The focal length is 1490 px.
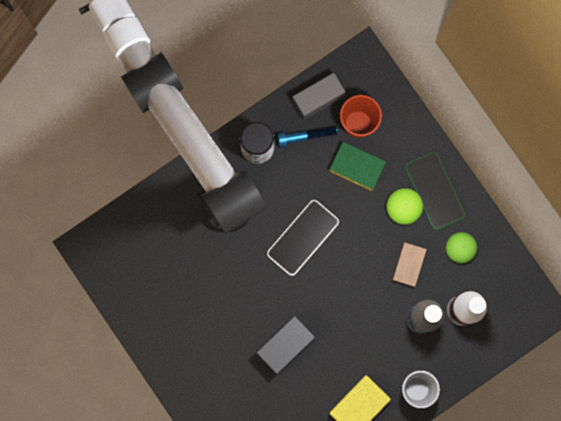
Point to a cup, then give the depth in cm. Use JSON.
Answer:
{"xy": [360, 116], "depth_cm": 301.7}

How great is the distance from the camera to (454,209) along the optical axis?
2993 mm

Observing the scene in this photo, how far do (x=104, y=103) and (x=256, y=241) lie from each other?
1.10 m

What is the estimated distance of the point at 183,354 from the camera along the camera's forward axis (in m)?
2.97

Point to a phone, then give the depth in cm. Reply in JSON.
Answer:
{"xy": [435, 190], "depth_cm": 299.7}

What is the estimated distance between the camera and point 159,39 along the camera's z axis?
3.97m

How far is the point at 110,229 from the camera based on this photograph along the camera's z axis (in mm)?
2994

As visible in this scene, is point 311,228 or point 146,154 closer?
point 311,228

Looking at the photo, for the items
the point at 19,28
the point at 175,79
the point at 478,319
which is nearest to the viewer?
the point at 175,79

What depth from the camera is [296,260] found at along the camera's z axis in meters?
2.98

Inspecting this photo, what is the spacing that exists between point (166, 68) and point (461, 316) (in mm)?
741

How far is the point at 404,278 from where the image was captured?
2.96 metres

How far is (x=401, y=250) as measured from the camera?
297.3 cm

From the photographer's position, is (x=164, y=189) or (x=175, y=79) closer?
(x=175, y=79)

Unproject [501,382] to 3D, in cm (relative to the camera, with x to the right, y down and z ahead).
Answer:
(57.4, 44.7, 387.4)

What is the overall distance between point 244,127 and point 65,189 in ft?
3.77

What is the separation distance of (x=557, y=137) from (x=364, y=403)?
35.53 inches

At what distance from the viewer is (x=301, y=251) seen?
2983 millimetres

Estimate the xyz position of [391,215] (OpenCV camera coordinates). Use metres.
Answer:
(0.219, 0.010, 2.953)
